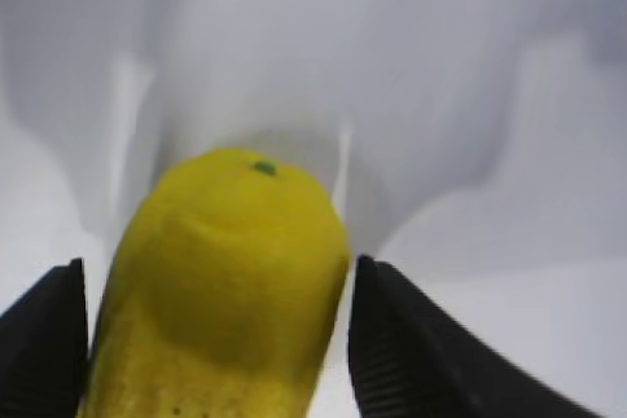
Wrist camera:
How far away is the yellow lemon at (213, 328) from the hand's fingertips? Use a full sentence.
The yellow lemon at (213, 328) sits 0.6 inches from the gripper's fingertips.
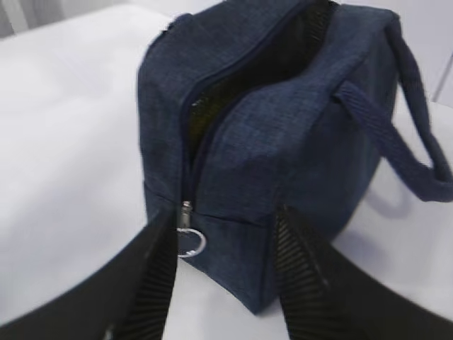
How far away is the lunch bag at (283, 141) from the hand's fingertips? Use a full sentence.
The lunch bag at (283, 141) sits 3.1 inches from the gripper's fingertips.
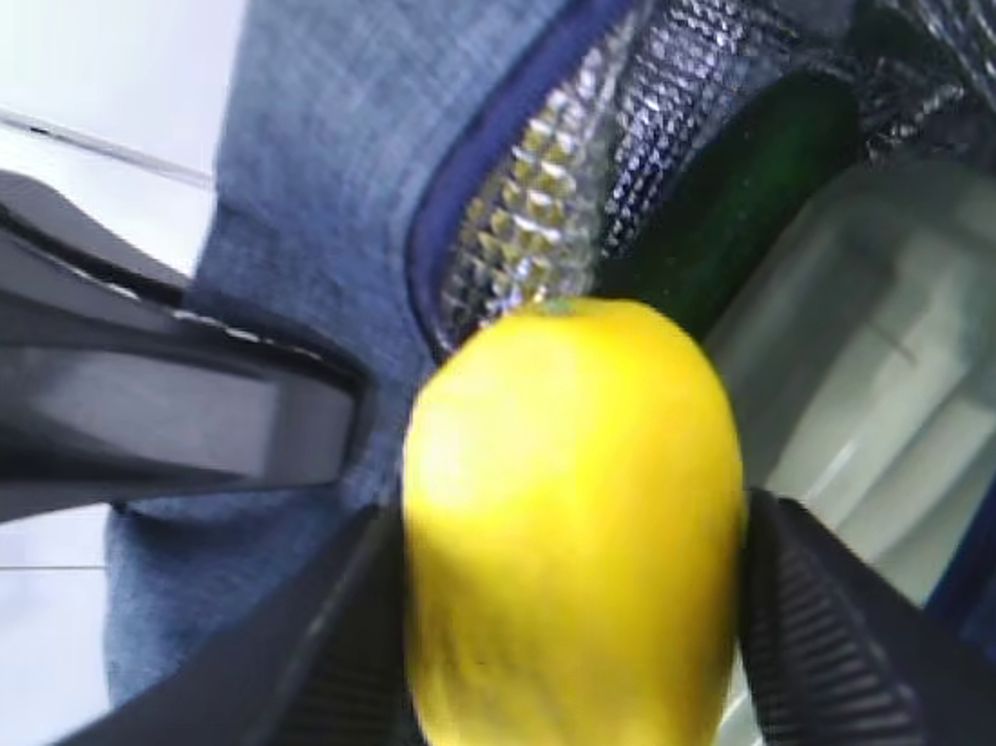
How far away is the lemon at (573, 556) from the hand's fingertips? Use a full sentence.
The lemon at (573, 556) sits 0.8 inches from the gripper's fingertips.
